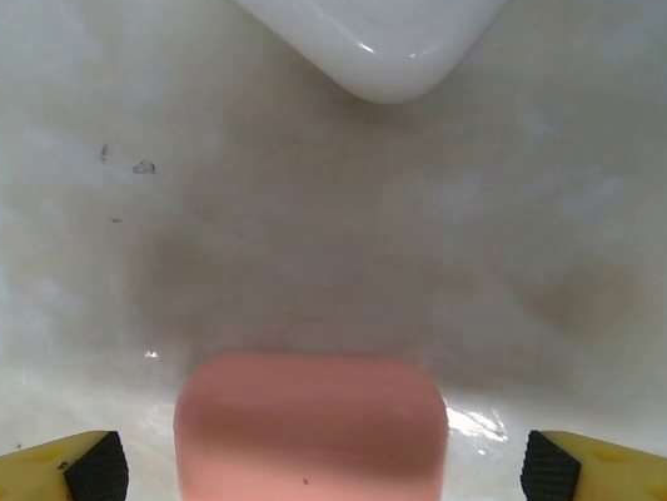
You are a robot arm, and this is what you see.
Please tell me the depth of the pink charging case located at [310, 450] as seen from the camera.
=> Depth: 9.9 cm.
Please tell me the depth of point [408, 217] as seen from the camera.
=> Depth: 11.0 cm.
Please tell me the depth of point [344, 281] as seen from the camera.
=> Depth: 11.3 cm.
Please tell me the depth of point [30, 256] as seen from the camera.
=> Depth: 11.5 cm.
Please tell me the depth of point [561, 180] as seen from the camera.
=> Depth: 10.8 cm.
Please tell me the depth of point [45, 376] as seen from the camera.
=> Depth: 12.0 cm.
